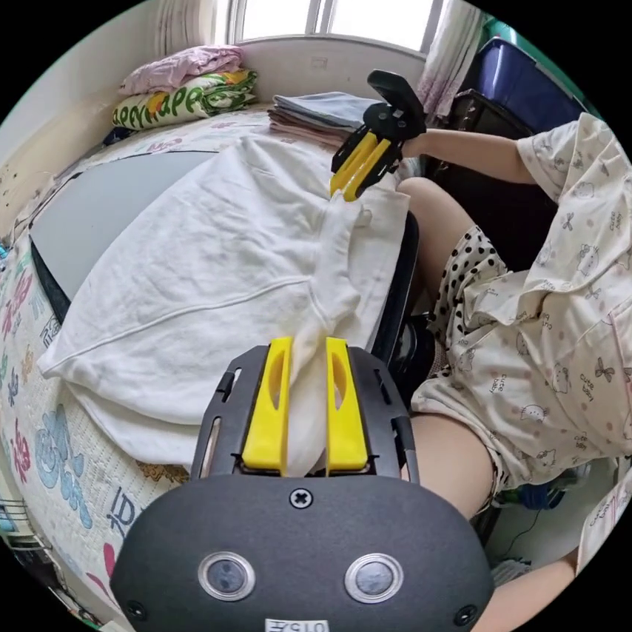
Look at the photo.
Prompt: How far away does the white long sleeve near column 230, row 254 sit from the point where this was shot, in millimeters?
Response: 372 millimeters

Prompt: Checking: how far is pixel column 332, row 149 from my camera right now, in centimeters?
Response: 75.7 centimeters

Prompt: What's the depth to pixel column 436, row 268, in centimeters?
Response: 70.3 centimeters

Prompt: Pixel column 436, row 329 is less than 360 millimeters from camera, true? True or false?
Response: False

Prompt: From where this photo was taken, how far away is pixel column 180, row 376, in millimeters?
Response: 263 millimeters

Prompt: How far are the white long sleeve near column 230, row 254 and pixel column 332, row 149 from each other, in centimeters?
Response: 76.5 centimeters

